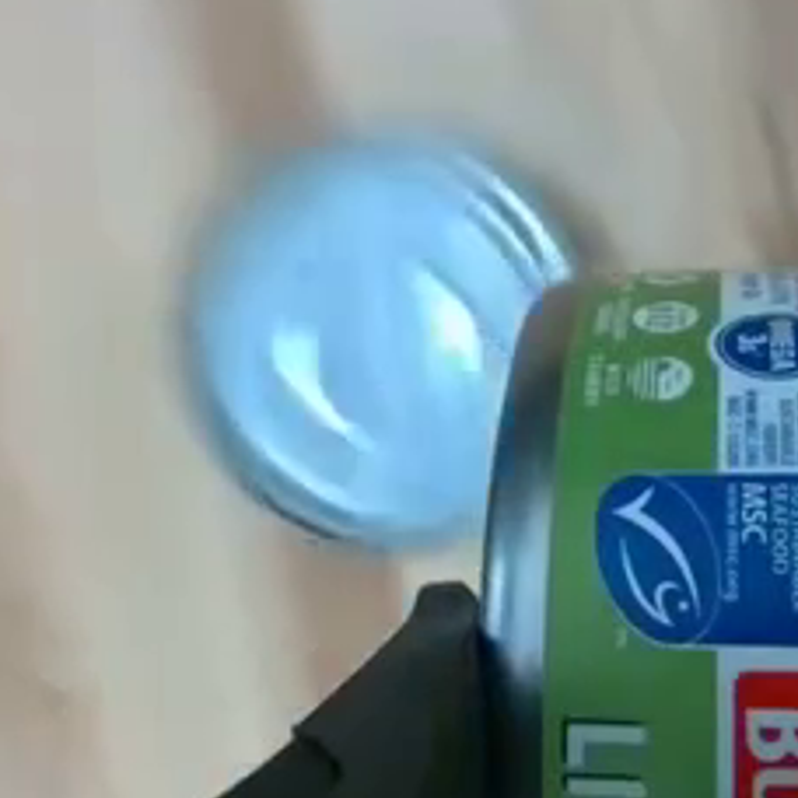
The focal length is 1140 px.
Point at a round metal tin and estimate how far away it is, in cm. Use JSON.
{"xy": [383, 260], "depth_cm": 22.4}
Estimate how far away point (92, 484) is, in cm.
27.9
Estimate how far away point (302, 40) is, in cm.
25.0
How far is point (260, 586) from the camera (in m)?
0.28
